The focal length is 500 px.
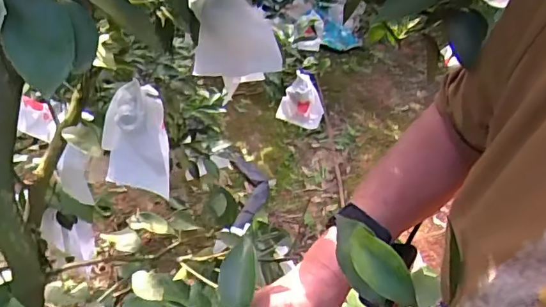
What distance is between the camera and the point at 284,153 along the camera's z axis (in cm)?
187.6

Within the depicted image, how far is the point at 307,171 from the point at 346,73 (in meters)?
0.620

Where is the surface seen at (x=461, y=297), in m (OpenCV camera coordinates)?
(0.120, 0.092, 0.316)

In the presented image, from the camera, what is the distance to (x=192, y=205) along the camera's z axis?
67.79 inches

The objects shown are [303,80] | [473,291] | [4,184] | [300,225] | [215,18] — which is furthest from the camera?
[300,225]

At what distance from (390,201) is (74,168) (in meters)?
0.604

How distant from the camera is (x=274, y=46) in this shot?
2.109ft

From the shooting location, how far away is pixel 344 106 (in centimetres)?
203.1

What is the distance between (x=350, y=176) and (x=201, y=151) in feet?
2.121

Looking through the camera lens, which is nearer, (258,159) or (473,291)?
(473,291)

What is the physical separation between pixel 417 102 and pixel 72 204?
1487 mm

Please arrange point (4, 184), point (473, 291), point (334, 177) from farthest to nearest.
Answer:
point (334, 177) → point (4, 184) → point (473, 291)

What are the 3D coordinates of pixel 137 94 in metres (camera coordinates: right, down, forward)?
(-0.191, -0.082, 0.699)

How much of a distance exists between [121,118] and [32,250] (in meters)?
0.221

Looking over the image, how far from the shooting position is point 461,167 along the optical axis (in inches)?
17.72

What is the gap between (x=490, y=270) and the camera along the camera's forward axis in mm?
297

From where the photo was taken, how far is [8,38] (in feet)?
1.123

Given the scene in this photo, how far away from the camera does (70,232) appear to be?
92.5 centimetres

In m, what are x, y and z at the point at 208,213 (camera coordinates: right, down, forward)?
(-0.078, 0.072, 0.598)

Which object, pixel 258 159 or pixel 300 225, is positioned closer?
pixel 300 225

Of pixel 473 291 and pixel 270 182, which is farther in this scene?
pixel 270 182

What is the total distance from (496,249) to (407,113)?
5.715 ft

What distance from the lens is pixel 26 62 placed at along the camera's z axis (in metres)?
0.349
